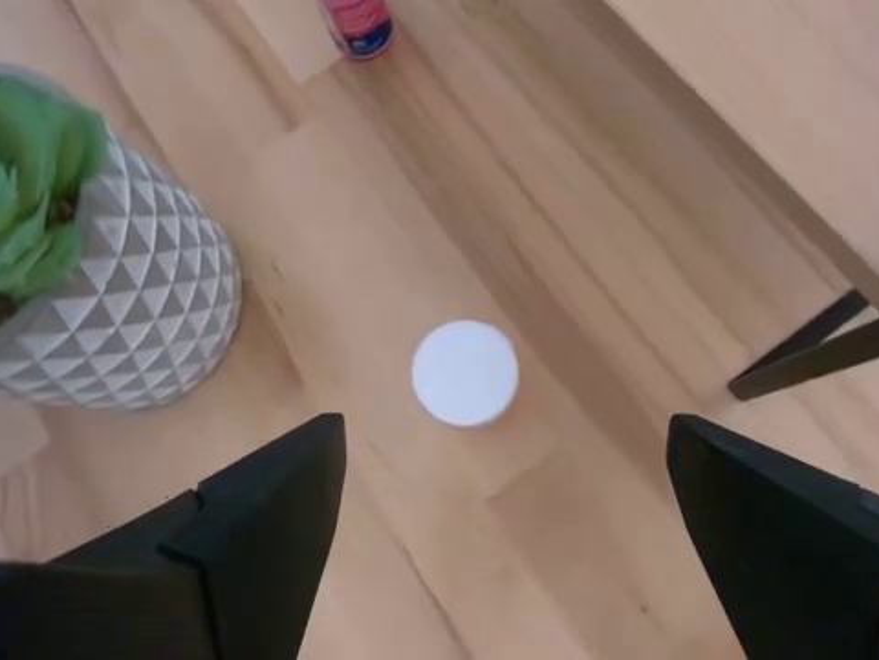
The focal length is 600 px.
To tow the potted plant over to the white-capped bottle at pixel (466, 373), which way should the robot drag it, right or left? Answer in JSON.
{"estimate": "right"}

Seen from the reverse side of a transparent slide of this photo, which side of the potted plant is the white-capped bottle at pixel (466, 373) on: right or left? Answer in JSON.
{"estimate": "left"}

If you read the image row by row starting at the top edge, which of the white-capped bottle at pixel (466, 373) or the potted plant comes up first? Answer in JSON.
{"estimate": "the potted plant"}

If someone viewed this photo upside down, would the white-capped bottle at pixel (466, 373) look lower than the potted plant to them? Answer in JSON.
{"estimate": "no"}

